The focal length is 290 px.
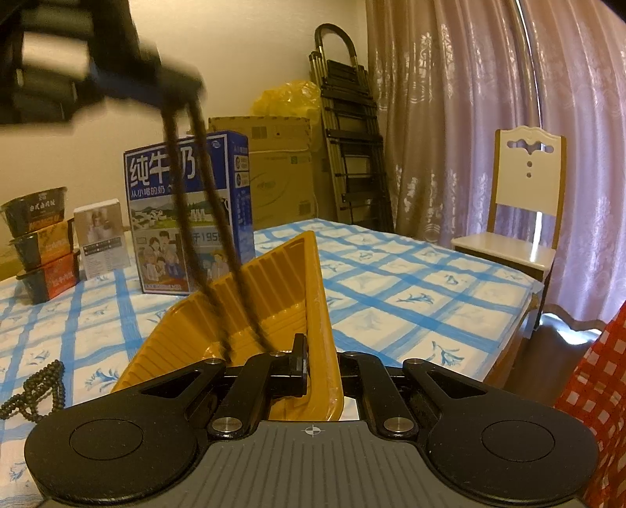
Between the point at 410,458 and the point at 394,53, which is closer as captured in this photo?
the point at 410,458

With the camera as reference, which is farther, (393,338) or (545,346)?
(545,346)

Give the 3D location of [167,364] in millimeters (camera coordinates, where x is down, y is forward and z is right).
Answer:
(88, 240, -136)

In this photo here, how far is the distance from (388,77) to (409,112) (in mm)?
341

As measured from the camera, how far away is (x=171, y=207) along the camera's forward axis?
0.456m

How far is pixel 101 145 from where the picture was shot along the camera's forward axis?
0.960 metres

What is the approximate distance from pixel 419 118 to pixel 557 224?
3.232 ft

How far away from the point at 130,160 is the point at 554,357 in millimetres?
1632

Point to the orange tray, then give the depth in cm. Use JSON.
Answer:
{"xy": [270, 297], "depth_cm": 32.9}

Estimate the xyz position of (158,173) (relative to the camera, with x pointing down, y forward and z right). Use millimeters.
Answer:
(-168, 438, -267)

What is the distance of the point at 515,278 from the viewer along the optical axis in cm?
50.3

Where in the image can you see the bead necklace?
(184,219)

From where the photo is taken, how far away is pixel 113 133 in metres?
0.980

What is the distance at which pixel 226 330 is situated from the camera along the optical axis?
1.123 feet

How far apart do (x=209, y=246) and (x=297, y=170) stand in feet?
2.120

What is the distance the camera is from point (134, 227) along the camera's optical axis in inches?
18.68

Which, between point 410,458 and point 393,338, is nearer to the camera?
point 410,458

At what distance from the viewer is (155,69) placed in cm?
8.3

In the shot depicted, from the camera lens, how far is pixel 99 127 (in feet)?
3.039

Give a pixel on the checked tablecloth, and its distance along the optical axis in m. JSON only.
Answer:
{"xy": [411, 281], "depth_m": 0.531}
